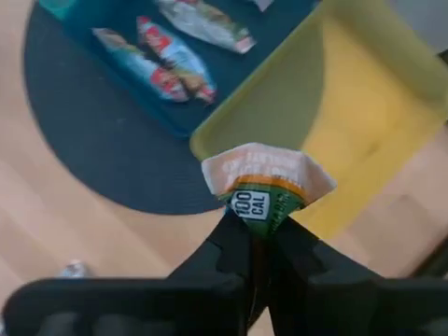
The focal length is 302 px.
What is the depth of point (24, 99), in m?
0.39
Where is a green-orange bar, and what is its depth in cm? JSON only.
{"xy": [264, 187], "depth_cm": 9.0}
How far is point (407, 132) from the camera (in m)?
0.39
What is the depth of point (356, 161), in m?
0.39
